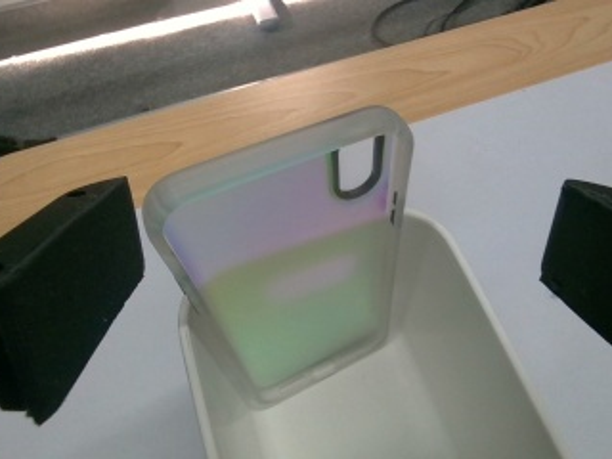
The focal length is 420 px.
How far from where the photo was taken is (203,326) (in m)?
0.143

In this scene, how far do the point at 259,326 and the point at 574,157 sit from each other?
245mm

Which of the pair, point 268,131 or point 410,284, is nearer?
point 410,284

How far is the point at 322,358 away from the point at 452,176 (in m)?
0.147

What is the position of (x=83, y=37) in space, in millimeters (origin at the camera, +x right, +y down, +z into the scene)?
(-720, -622, 1350)

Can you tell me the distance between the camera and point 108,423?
0.206 metres

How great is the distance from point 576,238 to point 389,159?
0.188 ft

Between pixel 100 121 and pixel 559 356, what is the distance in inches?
49.54

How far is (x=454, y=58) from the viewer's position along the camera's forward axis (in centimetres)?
35.2

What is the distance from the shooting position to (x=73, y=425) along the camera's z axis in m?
0.206

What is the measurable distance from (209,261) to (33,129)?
131.7 cm

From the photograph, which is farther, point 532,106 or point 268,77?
point 268,77

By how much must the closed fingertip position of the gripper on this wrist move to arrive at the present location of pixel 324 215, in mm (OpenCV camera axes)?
(-1, 0, 26)

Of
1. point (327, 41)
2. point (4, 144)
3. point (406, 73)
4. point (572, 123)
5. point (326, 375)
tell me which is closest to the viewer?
point (326, 375)

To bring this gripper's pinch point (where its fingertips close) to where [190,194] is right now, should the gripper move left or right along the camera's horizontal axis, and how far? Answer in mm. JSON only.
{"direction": "left", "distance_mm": 34}

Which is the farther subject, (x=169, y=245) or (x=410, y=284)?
(x=410, y=284)

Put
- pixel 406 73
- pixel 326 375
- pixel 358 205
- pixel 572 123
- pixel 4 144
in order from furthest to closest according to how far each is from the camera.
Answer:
1. pixel 4 144
2. pixel 406 73
3. pixel 572 123
4. pixel 326 375
5. pixel 358 205

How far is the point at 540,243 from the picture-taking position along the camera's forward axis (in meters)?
0.247

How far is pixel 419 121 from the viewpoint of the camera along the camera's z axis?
0.293 meters

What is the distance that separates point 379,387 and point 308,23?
4.558 feet

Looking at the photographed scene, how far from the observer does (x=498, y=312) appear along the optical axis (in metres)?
0.228

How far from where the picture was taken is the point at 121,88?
4.076ft

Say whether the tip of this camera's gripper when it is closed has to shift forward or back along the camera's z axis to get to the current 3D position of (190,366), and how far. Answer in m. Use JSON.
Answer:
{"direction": "forward", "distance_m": 0.020}

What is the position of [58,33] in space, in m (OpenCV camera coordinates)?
(-0.806, -0.638, 1.360)

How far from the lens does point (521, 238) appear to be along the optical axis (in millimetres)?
249

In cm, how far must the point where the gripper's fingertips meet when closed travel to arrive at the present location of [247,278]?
4.7

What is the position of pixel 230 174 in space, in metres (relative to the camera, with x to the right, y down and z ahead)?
(-0.018, -0.013, 0.098)
